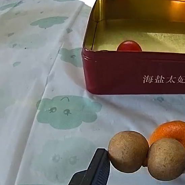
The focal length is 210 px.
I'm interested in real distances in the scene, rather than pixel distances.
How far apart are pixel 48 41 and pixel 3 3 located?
0.962ft

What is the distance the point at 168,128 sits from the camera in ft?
0.454

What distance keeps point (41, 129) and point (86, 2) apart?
31.4 centimetres

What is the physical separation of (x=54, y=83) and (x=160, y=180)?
163 millimetres

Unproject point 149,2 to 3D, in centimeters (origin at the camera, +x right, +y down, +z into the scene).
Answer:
(8.6, -14.8, 30.8)

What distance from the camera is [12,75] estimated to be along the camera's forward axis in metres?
0.253

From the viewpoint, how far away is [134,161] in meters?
0.108

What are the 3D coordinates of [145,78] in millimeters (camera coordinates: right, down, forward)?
(51, -14, 195)

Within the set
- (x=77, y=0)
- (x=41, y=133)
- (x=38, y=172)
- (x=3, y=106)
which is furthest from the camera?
(x=77, y=0)

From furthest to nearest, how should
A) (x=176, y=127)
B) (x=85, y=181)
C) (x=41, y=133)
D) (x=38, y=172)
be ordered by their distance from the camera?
(x=41, y=133) → (x=38, y=172) → (x=176, y=127) → (x=85, y=181)

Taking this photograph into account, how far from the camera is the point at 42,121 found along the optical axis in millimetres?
197

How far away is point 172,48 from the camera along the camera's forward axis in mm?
267

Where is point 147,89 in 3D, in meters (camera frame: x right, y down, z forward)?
(0.055, -0.003, 0.205)

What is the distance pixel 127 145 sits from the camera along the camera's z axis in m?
0.109

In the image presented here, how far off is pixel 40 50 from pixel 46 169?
0.591ft

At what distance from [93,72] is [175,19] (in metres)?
0.215

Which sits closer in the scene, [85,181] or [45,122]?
[85,181]

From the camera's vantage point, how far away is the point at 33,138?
18.3 cm

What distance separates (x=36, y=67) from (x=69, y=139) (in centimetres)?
12.0

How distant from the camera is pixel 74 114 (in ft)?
0.653

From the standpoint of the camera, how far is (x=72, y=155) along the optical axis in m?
0.167

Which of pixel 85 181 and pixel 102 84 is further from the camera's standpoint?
pixel 102 84

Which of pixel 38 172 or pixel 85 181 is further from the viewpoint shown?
pixel 38 172
